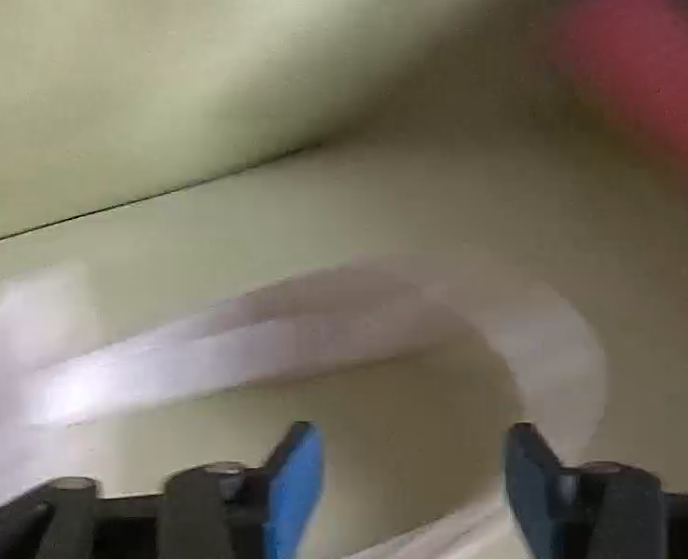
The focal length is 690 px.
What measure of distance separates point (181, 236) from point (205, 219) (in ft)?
0.09

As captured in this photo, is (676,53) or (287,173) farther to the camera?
(287,173)

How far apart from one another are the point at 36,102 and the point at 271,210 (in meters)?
0.20

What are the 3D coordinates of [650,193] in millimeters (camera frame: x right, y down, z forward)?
(230, -66, 486)

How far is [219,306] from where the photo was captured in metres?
0.41

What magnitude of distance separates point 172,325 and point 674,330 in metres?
0.31

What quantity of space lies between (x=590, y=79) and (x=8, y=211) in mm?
482

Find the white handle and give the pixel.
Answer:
[520,341]

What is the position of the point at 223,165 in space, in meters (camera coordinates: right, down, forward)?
(-0.097, -0.091, 0.547)

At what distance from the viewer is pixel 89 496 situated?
87mm

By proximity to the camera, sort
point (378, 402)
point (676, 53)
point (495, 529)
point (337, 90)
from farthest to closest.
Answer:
point (337, 90) → point (676, 53) → point (378, 402) → point (495, 529)

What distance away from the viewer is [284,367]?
1.241 feet

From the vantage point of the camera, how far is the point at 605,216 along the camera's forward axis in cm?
50.1

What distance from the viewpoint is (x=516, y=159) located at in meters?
0.57

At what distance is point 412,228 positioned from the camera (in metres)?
0.50

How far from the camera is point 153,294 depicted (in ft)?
1.48

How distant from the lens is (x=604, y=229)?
0.49 metres

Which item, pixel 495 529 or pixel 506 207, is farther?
pixel 506 207
